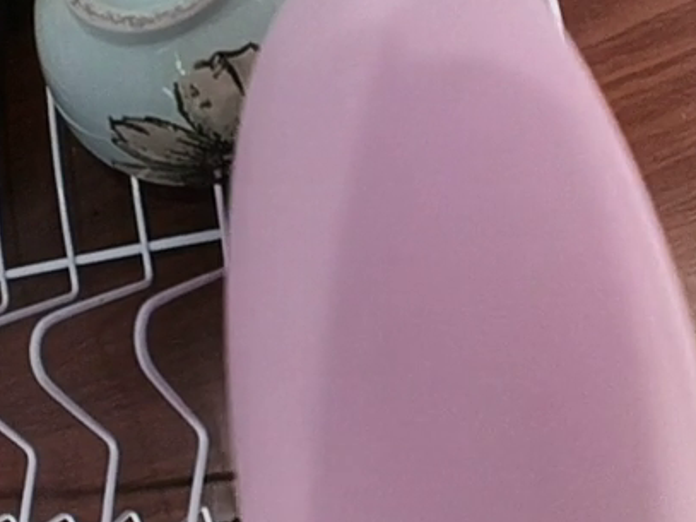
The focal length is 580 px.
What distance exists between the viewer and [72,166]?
0.696ft

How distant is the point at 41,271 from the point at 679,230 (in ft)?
0.892

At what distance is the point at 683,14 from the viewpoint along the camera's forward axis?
0.218 meters

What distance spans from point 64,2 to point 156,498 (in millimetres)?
193

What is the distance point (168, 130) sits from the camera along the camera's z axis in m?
0.151

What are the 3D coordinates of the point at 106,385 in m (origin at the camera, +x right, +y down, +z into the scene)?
(-0.099, 0.051, 0.219)

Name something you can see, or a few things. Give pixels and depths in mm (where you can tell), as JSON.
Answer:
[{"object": "rack", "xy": [17, 343], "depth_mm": 216}, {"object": "plate", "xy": [462, 343]}, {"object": "pale green bowl", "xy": [163, 0], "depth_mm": 128}]

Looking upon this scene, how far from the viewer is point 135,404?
220mm

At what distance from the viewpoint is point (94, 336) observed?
0.217 m

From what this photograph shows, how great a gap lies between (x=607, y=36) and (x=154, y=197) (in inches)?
7.86

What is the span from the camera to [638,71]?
219 mm

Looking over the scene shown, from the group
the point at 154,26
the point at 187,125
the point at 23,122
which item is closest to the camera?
the point at 154,26

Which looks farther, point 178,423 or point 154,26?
point 178,423

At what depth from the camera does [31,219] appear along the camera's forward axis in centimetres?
21.3

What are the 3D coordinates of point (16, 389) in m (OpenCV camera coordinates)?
(-0.144, 0.055, 0.218)

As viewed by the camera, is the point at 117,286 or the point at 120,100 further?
the point at 117,286

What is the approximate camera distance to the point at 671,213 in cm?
22.4

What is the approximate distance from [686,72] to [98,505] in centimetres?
32.6
